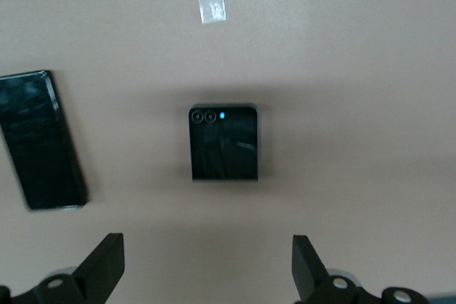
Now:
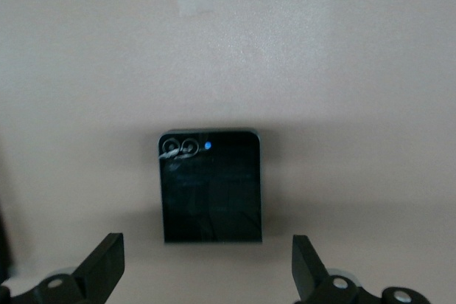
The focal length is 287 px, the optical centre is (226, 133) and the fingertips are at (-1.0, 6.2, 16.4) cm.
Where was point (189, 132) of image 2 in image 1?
[209, 106]
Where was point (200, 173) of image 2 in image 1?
[217, 134]
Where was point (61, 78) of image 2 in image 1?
[117, 63]
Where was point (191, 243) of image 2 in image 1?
[211, 178]
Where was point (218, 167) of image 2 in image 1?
[229, 130]
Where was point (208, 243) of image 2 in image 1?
[222, 180]
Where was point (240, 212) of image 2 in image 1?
[244, 159]
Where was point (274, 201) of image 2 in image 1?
[268, 151]
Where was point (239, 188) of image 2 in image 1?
[243, 144]
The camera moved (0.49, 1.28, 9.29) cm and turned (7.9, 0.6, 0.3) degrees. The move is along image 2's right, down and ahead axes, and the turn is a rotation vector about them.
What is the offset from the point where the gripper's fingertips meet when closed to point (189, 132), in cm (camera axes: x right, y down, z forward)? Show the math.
Same point in image 1: (209, 106)
Lens distortion: small
Corrected for the turn = (209, 106) rotated by (-7.9, -0.6, -0.3) degrees = (206, 146)
Disparity in x = 206 − 189 = 17 px
Pixels from centre = 206 − 226 = -20 px
Depth = (focal length × move right − pixels from centre × move ahead) / disparity = (287 × 0.49 − (-20) × 9.29) / 17 = (140.63 − (-185.8)) / 17 = 326.43 / 17 = 19.2 cm
Right of the camera = (x − centre x) × depth / focal length = (189 − 226) × 19.2 / 287 = -2.5 cm
Down from the camera = (y − centre y) × depth / focal length = (132 − 133) × 19.2 / 287 = -0.1 cm
Offset = (right, down, depth) − fingertips = (-2.5, -0.1, 19.2) − (-1.0, 6.2, 16.4) = (-1.5, -6.3, 2.8) cm
Between the fingers? no
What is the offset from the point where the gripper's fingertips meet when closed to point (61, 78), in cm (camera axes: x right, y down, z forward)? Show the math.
Same point in image 1: (117, 63)
Lens distortion: small
Corrected for the turn = (117, 63) rotated by (-7.9, -0.6, -0.3) degrees = (116, 104)
Disparity in x = 116 − 61 = 55 px
Pixels from centre = 116 − 226 = -110 px
Depth = (focal length × move right − pixels from centre × move ahead) / disparity = (287 × 0.49 − (-110) × 9.29) / 55 = (140.63 − (-1021.9)) / 55 = 1162.53 / 55 = 21.1 cm
Right of the camera ≈ -12.3 cm
Down from the camera ≈ -4.1 cm
Offset = (right, down, depth) − fingertips = (-12.3, -4.1, 21.1) − (-1.0, 6.2, 16.4) = (-11.3, -10.3, 4.7) cm
Between the fingers? no
